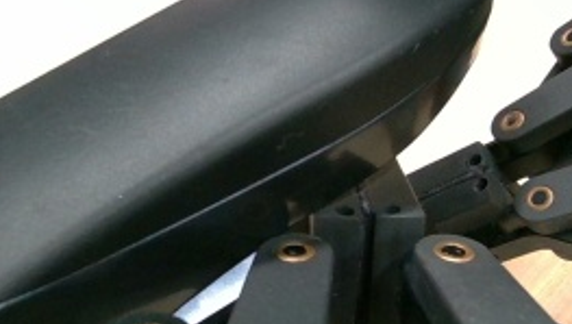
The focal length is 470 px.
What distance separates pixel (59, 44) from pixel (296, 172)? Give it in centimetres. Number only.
20.4
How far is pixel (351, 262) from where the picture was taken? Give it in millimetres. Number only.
82
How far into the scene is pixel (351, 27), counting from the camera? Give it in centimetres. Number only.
7.7
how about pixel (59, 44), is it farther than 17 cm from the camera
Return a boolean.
True
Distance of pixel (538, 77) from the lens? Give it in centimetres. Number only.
21.0
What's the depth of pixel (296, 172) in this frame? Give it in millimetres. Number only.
75
